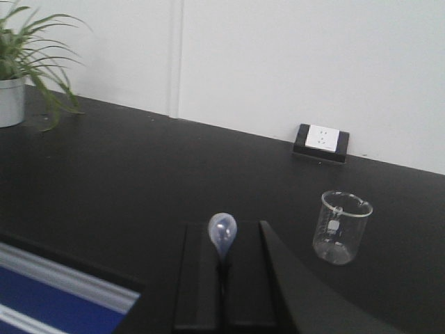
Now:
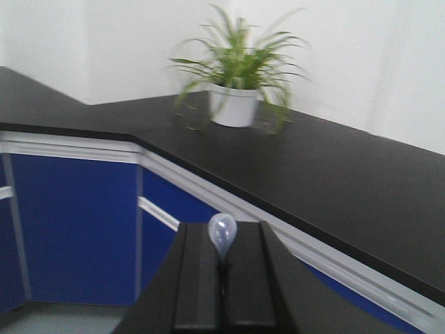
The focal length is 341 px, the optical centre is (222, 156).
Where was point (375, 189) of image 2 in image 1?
[141, 178]
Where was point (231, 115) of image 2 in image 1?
out of view
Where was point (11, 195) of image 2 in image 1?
out of view
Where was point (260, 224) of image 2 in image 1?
on the gripper
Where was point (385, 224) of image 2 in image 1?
[132, 218]
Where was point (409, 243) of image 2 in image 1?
[149, 236]
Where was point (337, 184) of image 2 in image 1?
[98, 179]
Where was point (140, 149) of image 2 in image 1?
out of view
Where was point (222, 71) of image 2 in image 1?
out of view
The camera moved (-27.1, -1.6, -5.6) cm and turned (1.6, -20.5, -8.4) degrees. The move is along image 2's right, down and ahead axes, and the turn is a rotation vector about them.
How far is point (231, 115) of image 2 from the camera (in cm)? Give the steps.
In image 1: out of view, so can't triangulate
Estimated depth ~ 109.0 cm
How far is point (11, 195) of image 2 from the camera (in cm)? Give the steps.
In image 1: out of view, so can't triangulate
Estimated depth ~ 100.6 cm
